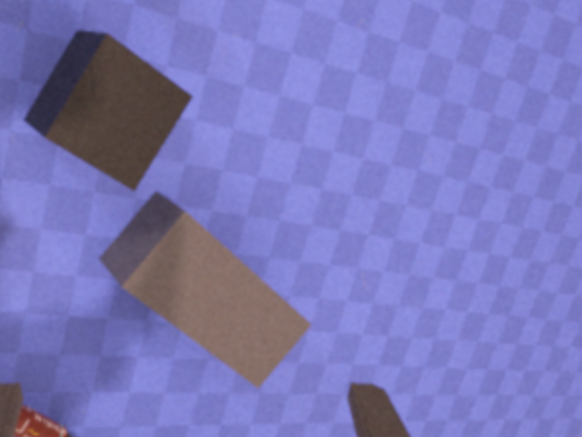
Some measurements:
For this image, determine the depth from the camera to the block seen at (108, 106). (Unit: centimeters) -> 23 cm
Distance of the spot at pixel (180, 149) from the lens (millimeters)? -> 304 mm
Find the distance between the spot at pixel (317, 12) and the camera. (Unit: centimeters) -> 32 cm
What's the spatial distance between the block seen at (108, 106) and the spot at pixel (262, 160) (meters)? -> 0.11 m
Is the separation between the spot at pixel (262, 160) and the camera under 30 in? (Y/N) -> Y
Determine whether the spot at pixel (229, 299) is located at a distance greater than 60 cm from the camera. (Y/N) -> N
